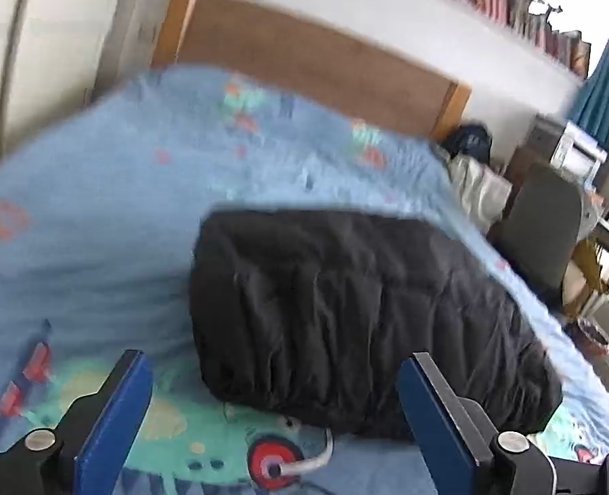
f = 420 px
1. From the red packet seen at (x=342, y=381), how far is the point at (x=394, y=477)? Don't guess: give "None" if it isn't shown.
None
2. For this image, determine the depth of the folded black jacket seen at (x=361, y=319). Don't guess: give "None" if it isn't shown.
433 millimeters
3. Locate a bed with one point. Don't guess: give "None" if it isn't shown.
(x=105, y=273)
